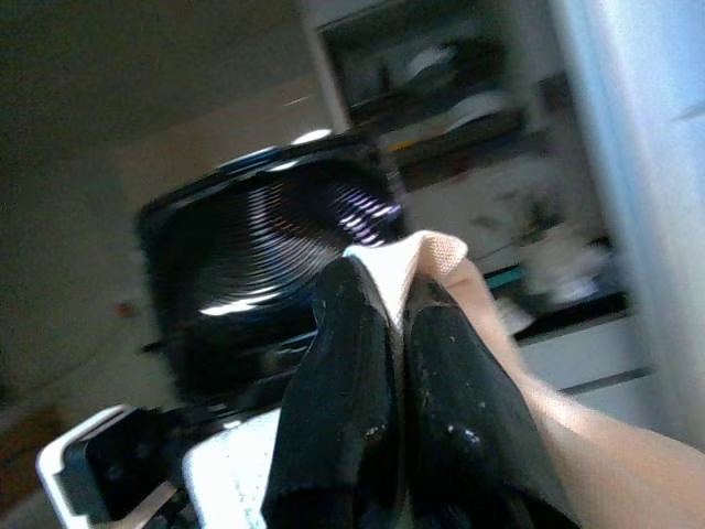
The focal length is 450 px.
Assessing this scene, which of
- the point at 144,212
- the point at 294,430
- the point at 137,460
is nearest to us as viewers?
the point at 294,430

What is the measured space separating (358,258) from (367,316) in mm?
23

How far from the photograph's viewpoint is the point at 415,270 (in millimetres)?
90

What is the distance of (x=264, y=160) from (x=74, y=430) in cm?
63.7

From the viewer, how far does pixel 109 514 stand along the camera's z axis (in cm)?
19.4

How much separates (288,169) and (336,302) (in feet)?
2.456

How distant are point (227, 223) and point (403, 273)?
2.493ft

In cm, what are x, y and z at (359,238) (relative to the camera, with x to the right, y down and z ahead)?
(1.3, -3.6, 78.2)

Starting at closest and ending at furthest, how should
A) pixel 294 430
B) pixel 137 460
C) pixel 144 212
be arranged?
1. pixel 294 430
2. pixel 137 460
3. pixel 144 212

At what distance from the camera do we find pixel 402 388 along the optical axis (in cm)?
6.8

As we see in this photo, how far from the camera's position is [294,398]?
6.2cm

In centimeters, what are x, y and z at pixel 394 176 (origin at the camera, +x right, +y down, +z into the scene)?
(7.7, -14.7, 79.7)

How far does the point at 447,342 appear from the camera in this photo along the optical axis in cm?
6.5

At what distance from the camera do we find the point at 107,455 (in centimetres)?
19.9

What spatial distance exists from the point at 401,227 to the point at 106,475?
24.94 inches

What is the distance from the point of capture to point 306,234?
792 millimetres

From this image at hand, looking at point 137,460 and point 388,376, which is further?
point 137,460

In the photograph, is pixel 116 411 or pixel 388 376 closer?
pixel 388 376

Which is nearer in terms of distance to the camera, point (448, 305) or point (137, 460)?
point (448, 305)

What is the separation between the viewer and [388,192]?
0.788 m

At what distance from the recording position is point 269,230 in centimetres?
79.8

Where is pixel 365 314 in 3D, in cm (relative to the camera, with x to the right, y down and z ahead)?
(0.2, 0.9, 7.1)
